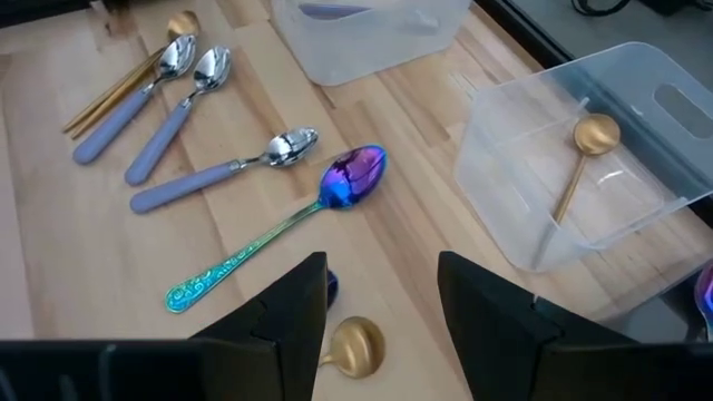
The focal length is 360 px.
### If I want to set a napkin beside the pale bluish spoon handle at (192, 290) on the side away from the gold spoon at (358, 346), which side of the pale bluish spoon handle at (192, 290) is that in the image, left or right?
A: right
B: left
B

### If the gripper's shell got scuffed by the silver spoon at (291, 145), which side, right or left in the camera's view, would the scuff most likely be on?
A: left
B: right
A

### If a box is put right beside the gold spoon at (358, 346) on its left-hand side in the picture, is it horizontally closer to the pale bluish spoon handle at (192, 290) than the gold spoon at (358, 346) is?
A: no
B: yes
B

